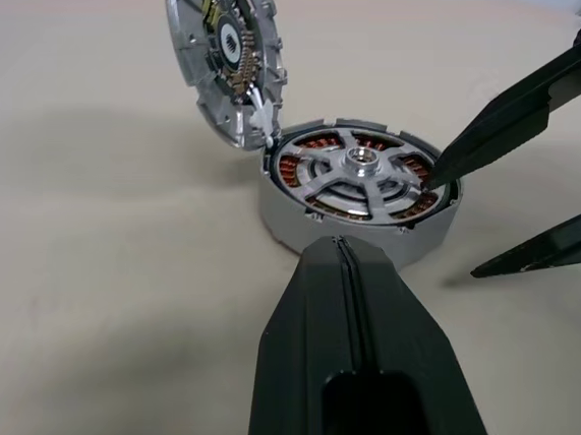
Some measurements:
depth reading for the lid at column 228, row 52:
6.8 inches
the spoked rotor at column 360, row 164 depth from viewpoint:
7.2 inches
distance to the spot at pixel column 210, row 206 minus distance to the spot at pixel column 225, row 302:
1.7 inches
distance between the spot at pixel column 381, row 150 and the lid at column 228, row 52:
3.4 inches
